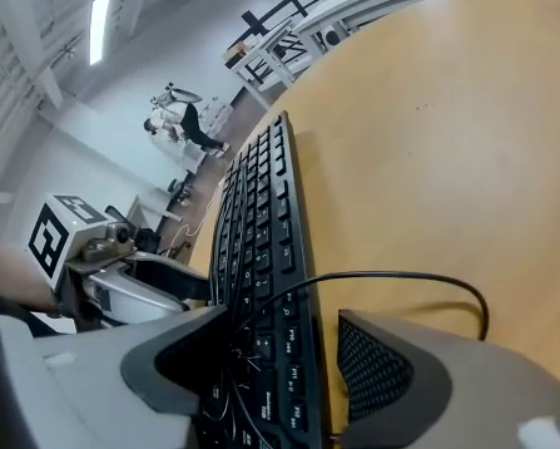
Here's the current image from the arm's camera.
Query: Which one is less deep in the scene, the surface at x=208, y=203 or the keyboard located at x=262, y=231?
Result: Comparing how far the surface at x=208, y=203 and the keyboard located at x=262, y=231 are from the camera, the nearer is the keyboard located at x=262, y=231.
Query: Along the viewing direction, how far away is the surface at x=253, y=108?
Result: The depth of the surface at x=253, y=108 is 301.0 centimetres.
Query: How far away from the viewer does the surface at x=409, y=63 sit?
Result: The depth at the surface at x=409, y=63 is 15.2 centimetres.
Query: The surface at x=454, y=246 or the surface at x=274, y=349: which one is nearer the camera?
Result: For the surface at x=454, y=246 versus the surface at x=274, y=349, closer to the camera is the surface at x=454, y=246.
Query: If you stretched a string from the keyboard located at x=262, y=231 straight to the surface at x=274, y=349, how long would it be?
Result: The distance from the keyboard located at x=262, y=231 to the surface at x=274, y=349 is 8.2 centimetres.
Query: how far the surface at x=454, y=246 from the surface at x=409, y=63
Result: Between the surface at x=454, y=246 and the surface at x=409, y=63, the distance is 21.9 centimetres.
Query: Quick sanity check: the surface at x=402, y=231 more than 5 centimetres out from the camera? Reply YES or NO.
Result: YES
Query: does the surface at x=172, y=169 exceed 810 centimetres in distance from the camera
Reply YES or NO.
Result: NO
